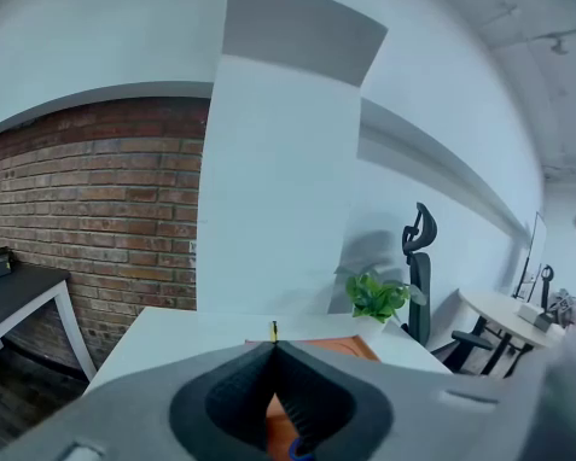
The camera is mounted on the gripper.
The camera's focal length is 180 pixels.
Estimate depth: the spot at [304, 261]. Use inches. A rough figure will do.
Looks like 20 inches.
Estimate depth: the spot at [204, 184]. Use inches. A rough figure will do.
Looks like 17 inches.
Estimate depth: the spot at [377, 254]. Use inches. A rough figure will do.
Looks like 32 inches.
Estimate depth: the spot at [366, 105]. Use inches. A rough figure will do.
Looks like 22 inches.
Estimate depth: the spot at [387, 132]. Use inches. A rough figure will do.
Looks like 28 inches.
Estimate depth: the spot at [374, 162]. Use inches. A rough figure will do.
Looks like 29 inches.
